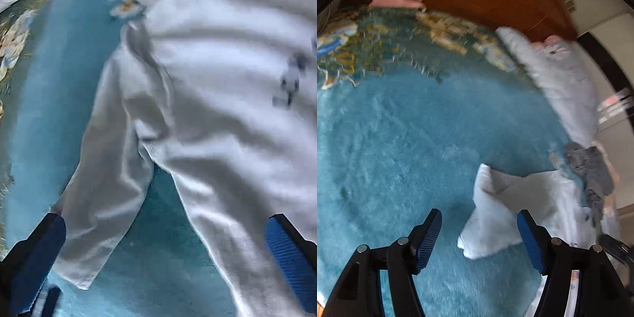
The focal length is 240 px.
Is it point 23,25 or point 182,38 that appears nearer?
point 182,38

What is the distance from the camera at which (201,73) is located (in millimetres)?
179

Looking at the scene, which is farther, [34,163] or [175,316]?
[34,163]

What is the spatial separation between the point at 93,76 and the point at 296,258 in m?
0.258

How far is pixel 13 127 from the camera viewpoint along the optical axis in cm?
35.6

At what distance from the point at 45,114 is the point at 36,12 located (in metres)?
0.311

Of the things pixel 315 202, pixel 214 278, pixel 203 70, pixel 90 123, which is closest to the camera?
pixel 315 202

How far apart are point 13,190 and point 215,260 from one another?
12.82 inches

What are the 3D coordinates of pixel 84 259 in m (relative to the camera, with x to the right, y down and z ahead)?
(-0.067, 0.091, 0.191)

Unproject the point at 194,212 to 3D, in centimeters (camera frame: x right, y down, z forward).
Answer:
(2.4, 3.7, 15.9)

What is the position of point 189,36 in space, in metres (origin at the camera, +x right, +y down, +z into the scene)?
(0.028, -0.109, 0.191)

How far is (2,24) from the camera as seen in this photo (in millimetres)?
544

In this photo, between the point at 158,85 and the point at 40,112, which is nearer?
the point at 158,85

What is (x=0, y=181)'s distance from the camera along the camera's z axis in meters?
0.363

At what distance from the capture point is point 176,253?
0.170 m

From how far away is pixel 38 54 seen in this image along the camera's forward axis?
0.347 meters

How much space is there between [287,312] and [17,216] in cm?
35.9

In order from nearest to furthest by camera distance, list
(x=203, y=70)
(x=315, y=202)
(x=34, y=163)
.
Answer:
1. (x=315, y=202)
2. (x=203, y=70)
3. (x=34, y=163)

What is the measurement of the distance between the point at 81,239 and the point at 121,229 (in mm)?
37

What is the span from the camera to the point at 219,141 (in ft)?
0.542

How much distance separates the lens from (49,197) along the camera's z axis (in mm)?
266

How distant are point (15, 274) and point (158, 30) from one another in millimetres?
228

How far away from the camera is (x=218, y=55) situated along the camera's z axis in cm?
17.1
